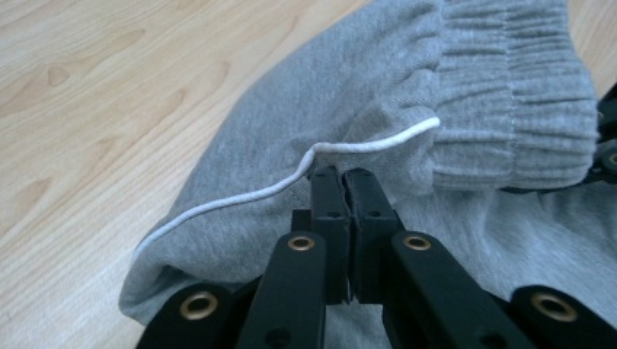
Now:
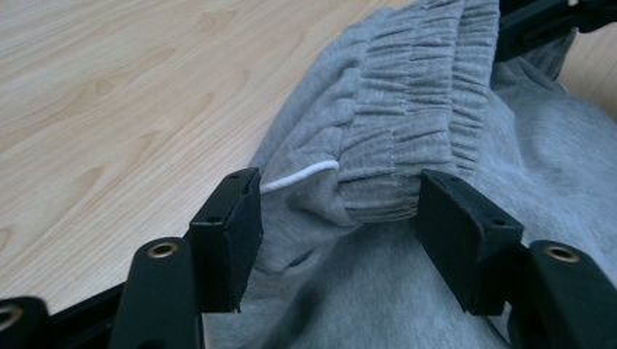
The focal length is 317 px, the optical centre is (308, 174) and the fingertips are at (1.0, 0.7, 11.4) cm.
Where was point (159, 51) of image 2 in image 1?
[126, 32]
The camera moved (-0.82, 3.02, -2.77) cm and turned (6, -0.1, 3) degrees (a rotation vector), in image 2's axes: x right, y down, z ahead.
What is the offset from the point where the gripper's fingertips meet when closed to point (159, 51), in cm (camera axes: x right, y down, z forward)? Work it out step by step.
In image 1: (126, 32)
Lens distortion: small
Corrected for the turn = (126, 32) rotated by (-6, 0.1, -3) degrees = (128, 79)
Disparity in x = 128 - 159 = -31 px
Pixels from centre = 128 - 308 = -180 px
Depth = (focal length × move right - pixels from centre × move ahead) / disparity = (317 × (-0.82) - (-180) × (-2.77)) / (-31) = (-259.94 - 498.6) / (-31) = -758.54 / (-31) = 24.5 cm
Right of the camera ≈ -11.7 cm
Down from the camera ≈ -9.6 cm
Offset = (right, down, depth) - fingertips = (-11.7, -9.6, 24.5) - (1.0, 0.7, 11.4) = (-12.7, -10.3, 13.1) cm
Is that point where the fingertips would close? no
